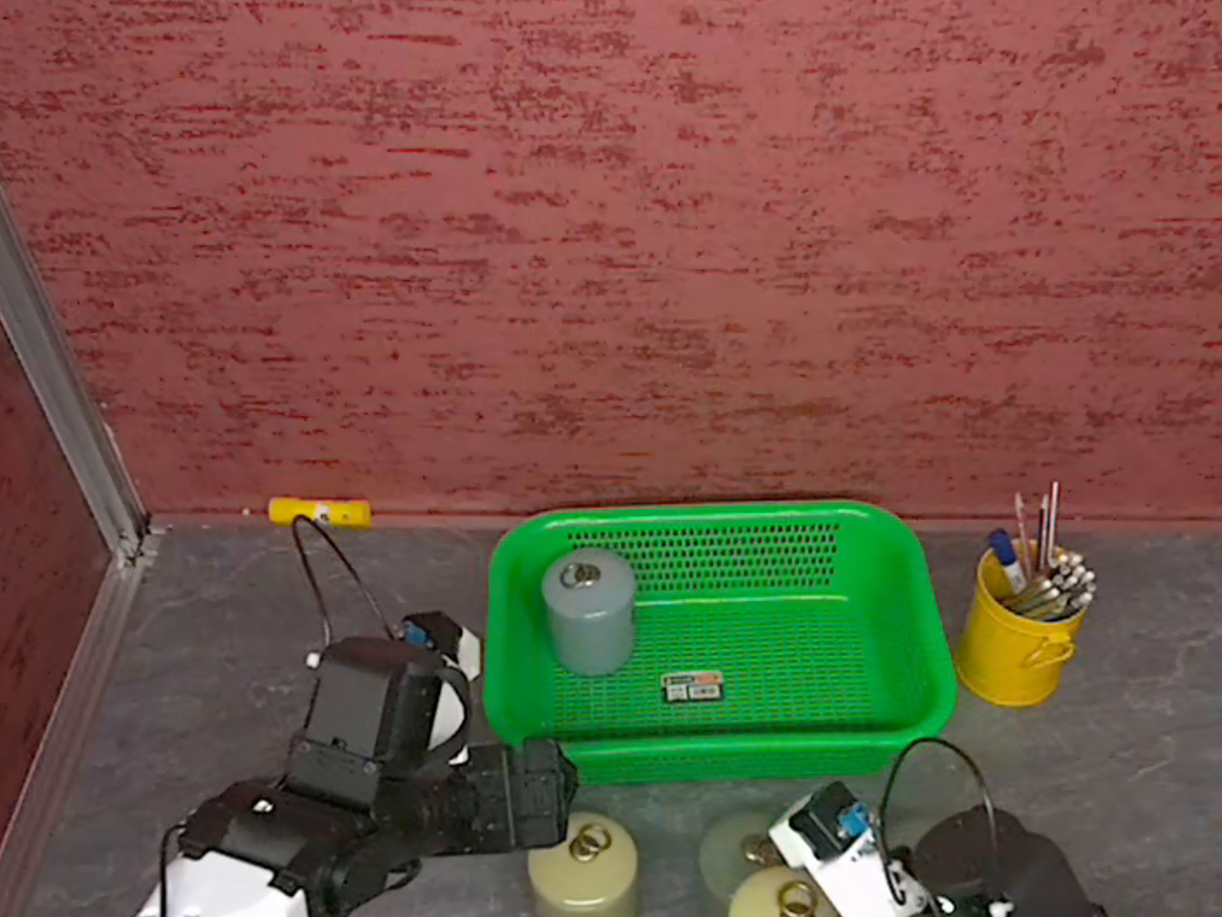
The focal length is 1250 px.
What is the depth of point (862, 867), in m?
0.666
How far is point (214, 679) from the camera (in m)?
1.119
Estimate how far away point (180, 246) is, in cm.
103.3
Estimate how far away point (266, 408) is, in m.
1.167
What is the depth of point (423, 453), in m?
1.209
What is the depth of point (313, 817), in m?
0.592
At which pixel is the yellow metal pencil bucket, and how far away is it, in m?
(1014, 657), 1.048 m
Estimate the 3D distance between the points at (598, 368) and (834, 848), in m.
0.601
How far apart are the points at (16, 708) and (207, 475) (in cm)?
28.9
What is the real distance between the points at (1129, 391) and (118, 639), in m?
0.964
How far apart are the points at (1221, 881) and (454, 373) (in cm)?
77.9
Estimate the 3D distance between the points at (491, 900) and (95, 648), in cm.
50.2
